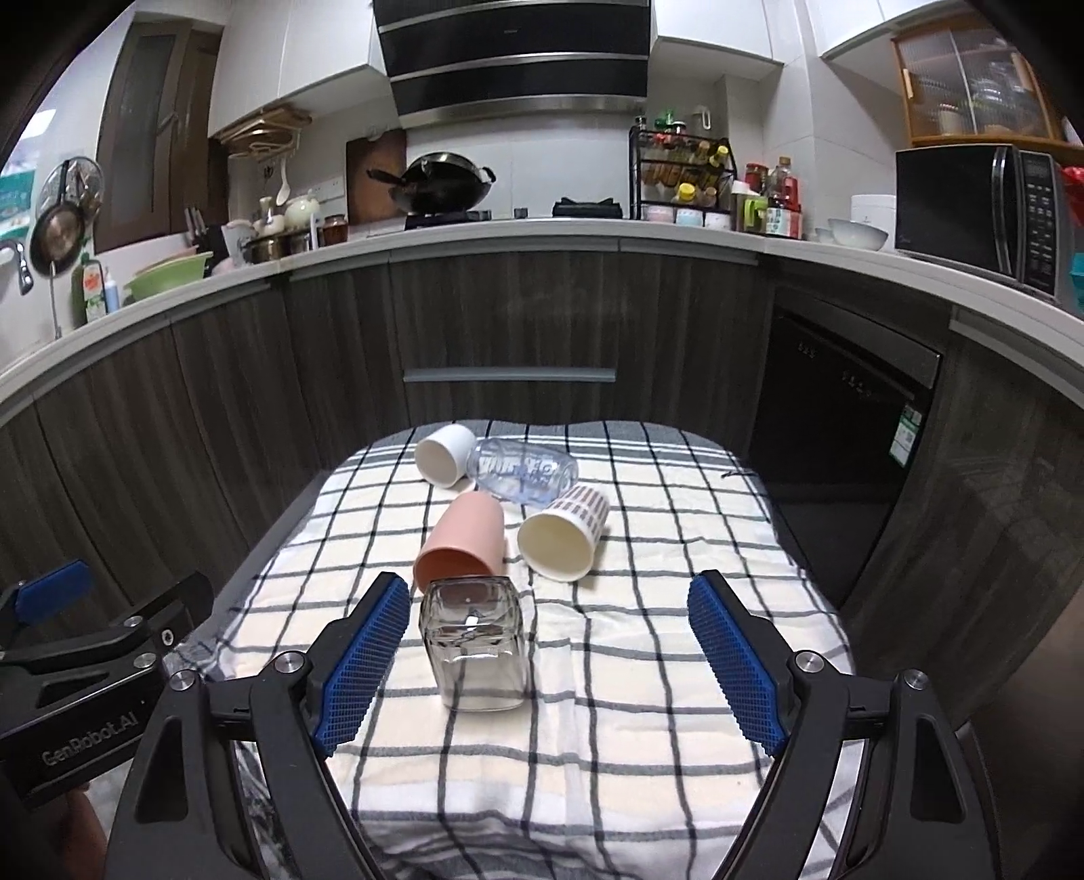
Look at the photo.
As seen in the photo, which lies farther from the camera: the dark appliance at (845,392) or the checked cloth?
[a] the dark appliance
[b] the checked cloth
[a] the dark appliance
Determine whether the paper cup at (559,539) is narrower than 3.7 cm.
[a] No
[b] Yes
[a] No
Distance from the paper cup at (559,539) to the dark appliance at (845,392)?
[a] 94.2 cm
[b] 61.1 cm
[b] 61.1 cm
what is distance of the paper cup at (559,539) to the camera
[a] 17.5 cm
[b] 8.3 cm
[c] 37.1 cm
[d] 78.8 cm
[c] 37.1 cm
I'd like the real length of the paper cup at (559,539), please.
[a] 26.6 cm
[b] 9.5 cm
[c] 15.9 cm
[b] 9.5 cm
What depth does the camera see the white cup at (442,456) at?
[a] 50.0 cm
[b] 104.4 cm
[a] 50.0 cm
